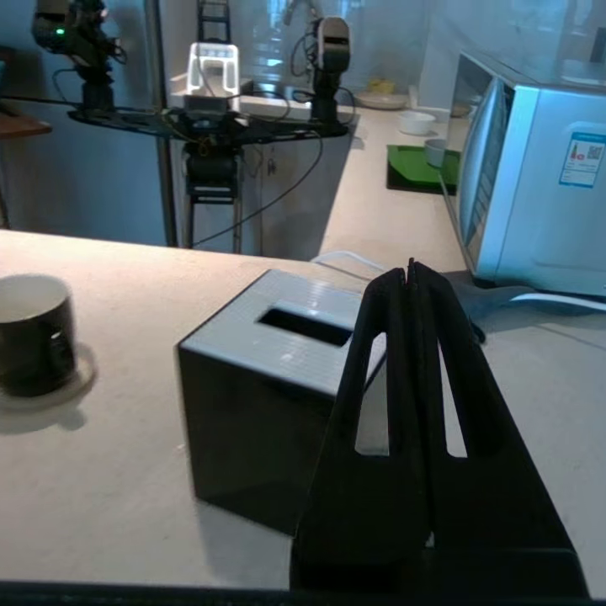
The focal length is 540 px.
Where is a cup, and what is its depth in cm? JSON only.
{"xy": [21, 332], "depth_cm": 46.7}
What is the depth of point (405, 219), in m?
1.003
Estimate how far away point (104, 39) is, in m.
1.476
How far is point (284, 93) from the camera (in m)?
1.771
